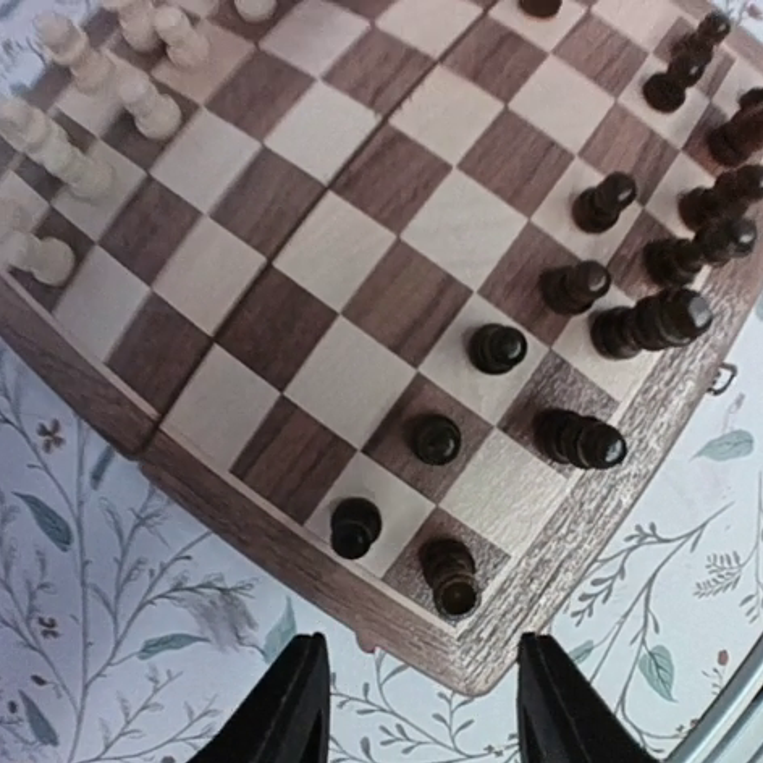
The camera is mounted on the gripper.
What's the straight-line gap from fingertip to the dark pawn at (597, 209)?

13.6 cm

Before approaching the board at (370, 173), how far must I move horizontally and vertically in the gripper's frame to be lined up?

left: 1.7 cm; up: 7.4 cm

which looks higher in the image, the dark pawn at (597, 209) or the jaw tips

the dark pawn at (597, 209)

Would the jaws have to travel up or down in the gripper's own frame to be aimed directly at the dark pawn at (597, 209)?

up

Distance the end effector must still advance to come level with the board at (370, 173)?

12.0 cm

